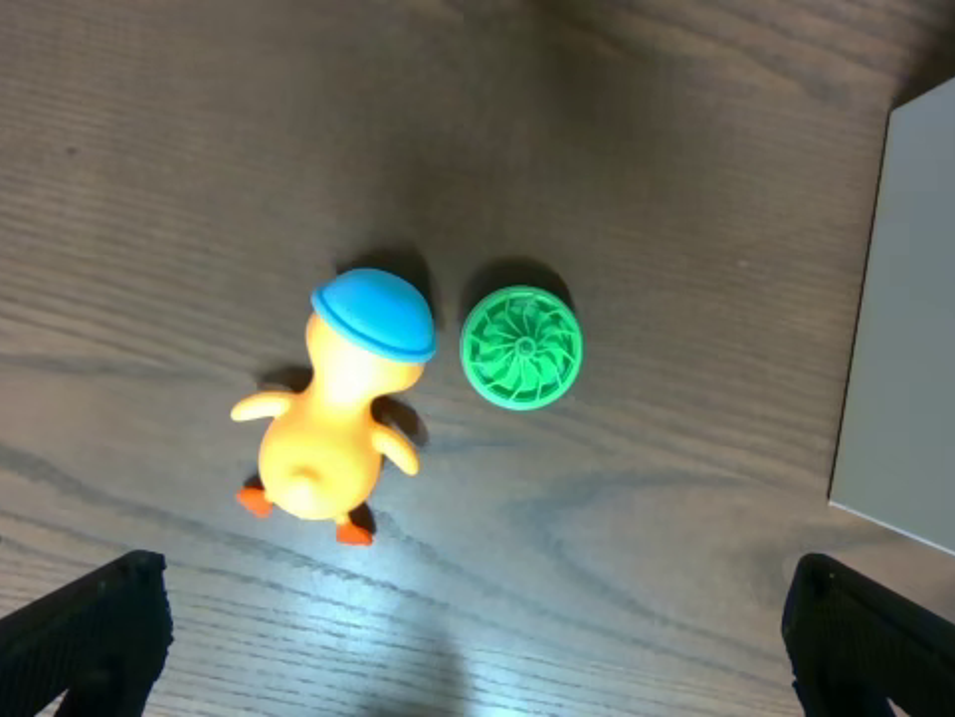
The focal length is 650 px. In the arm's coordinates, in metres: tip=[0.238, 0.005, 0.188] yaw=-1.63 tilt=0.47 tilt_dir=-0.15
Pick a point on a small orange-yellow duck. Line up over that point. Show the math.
Small orange-yellow duck: at (329, 445)
Where the gripper would land: (445, 437)
Gap right in the picture ≈ -0.046 m
Gap up in the picture ≈ 0.001 m
Picture right, in the arm's axes = (cos(yaw), sin(yaw)) = (cos(-1.63), sin(-1.63)) = (-0.059, -0.998)
Picture up, in the arm's axes = (-sin(yaw), cos(yaw)) = (0.998, -0.059)
Move = gap right × picture right + gap up × picture up = -0.046 × (-0.059, -0.998) + 0.001 × (0.998, -0.059) = (0.004, 0.046) m
Target = tip + move = (0.238, 0.005) + (0.004, 0.046) = (0.242, 0.051) m
Length of the move = √(0.004² + 0.046²) = 0.046 m
Lined up already (within 0.02 m)? 0.046 ≥ 0.02, so no
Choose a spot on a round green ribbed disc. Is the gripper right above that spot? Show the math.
Round green ribbed disc: at (524, 335)
Where the gripper would land: (445, 437)
Gap right in the picture ≈ 0.031 m
Gap up in the picture ≈ 0.045 m
Picture right, in the arm's axes = (cos(yaw), sin(yaw)) = (cos(-1.63), sin(-1.63)) = (-0.059, -0.998)
Picture up, in the arm's axes = (-sin(yaw), cos(yaw)) = (0.998, -0.059)
Move = gap right × picture right + gap up × picture up = 0.031 × (-0.059, -0.998) + 0.045 × (0.998, -0.059) = (0.043, -0.034) m
Target = tip + move = (0.238, 0.005) + (0.043, -0.034) = (0.281, -0.029) m
Length of the move = √(0.043² + (-0.034)²) = 0.055 m
Lined up (within 0.02 m)? 0.055 ≥ 0.02, so no
